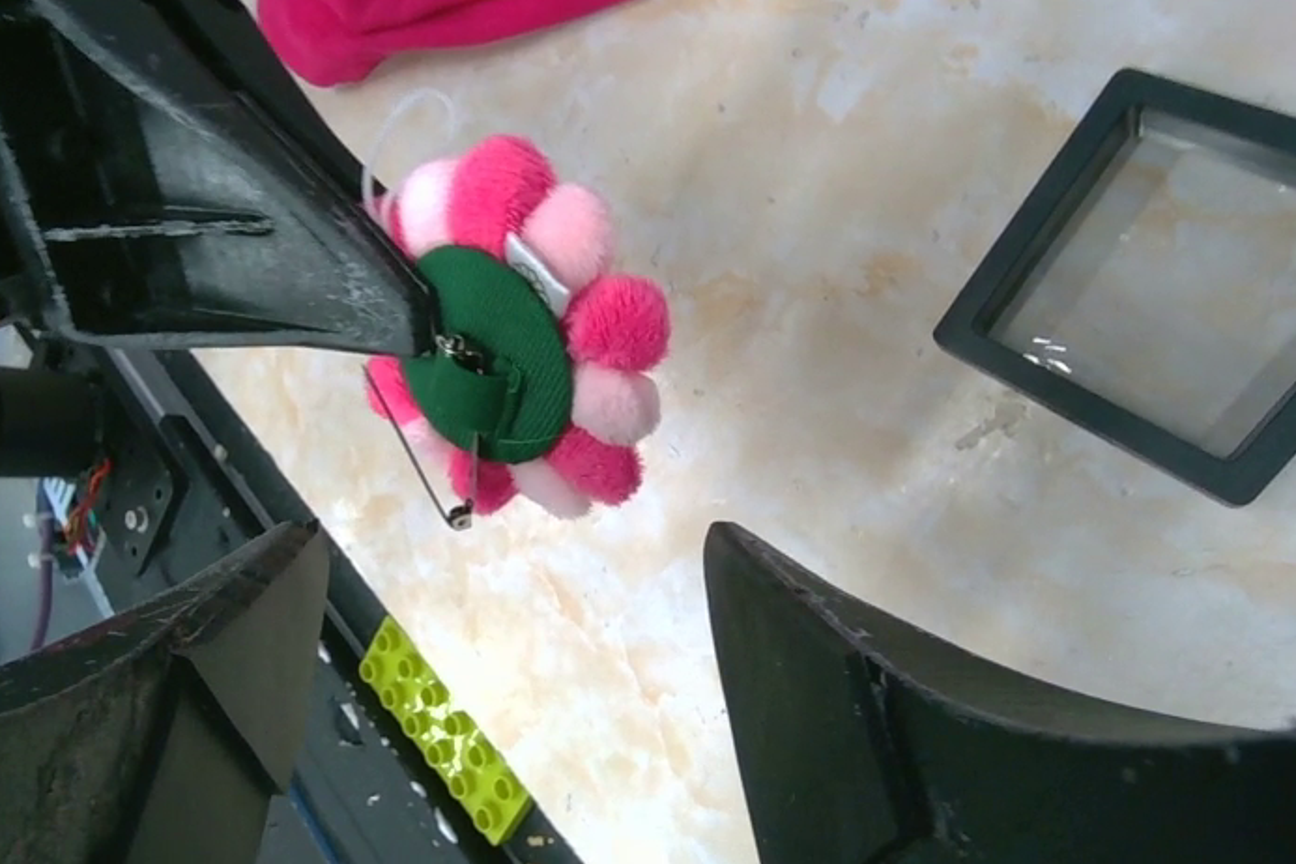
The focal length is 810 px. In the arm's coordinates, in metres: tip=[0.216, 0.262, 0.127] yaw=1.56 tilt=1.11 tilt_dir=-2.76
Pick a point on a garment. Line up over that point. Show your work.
Garment: at (339, 17)
Where the gripper would land: (750, 530)
Offset right in the image ~ -0.148 m
Offset up in the image ~ 0.199 m
Image right, in the arm's axes = (cos(yaw), sin(yaw)) = (cos(1.56), sin(1.56)) = (0.011, 1.000)
Image up, in the arm's axes = (-sin(yaw), cos(yaw)) = (-1.000, 0.011)
Move = offset right * image right + offset up * image up = -0.148 * (0.011, 1.000) + 0.199 * (-1.000, 0.011) = (-0.201, -0.146) m
Goal = tip + move = (0.216, 0.262) + (-0.201, -0.146) = (0.015, 0.116) m
Distance to move = sqrt((-0.201)**2 + (-0.146)**2) = 0.248 m
Already lined up (within 0.02 m)? 0.248 >= 0.02, so no
